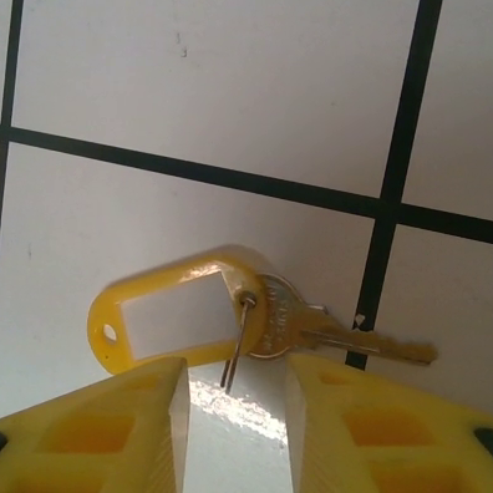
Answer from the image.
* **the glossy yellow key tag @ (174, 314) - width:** 24mm
